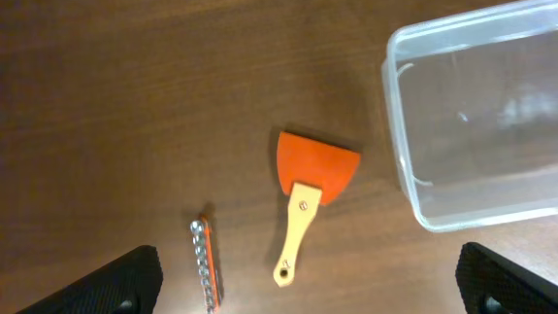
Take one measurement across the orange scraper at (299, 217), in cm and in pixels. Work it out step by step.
True size ≈ 18.1 cm
Opposite edges: (280, 286), (321, 143)
Size in the image = √((321 − 280)² + (286 − 143)²) = 149 px
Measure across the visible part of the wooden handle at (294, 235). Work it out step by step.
True size ≈ 12.9 cm
Opposite edges: (281, 286), (308, 186)
Size in the image = √((308 − 281)² + (286 − 186)²) = 104 px
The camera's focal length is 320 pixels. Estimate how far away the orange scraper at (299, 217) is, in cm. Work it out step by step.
Distance from the camera = focal length × true size ÷ size in the image = 320 × 18.1 ÷ 149 = 38.9 cm
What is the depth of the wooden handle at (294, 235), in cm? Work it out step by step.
Distance from the camera = focal length × true size ÷ size in the image = 320 × 12.9 ÷ 104 = 39.7 cm
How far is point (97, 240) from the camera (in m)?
0.409
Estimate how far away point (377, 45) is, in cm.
37.3
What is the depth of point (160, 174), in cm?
39.8
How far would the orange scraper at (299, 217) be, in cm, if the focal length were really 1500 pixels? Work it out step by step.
Distance from the camera = focal length × true size ÷ size in the image = 1500 × 18.1 ÷ 149 = 182.2 cm
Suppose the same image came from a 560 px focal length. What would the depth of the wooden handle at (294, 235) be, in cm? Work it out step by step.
Distance from the camera = focal length × true size ÷ size in the image = 560 × 12.9 ÷ 104 = 69.5 cm
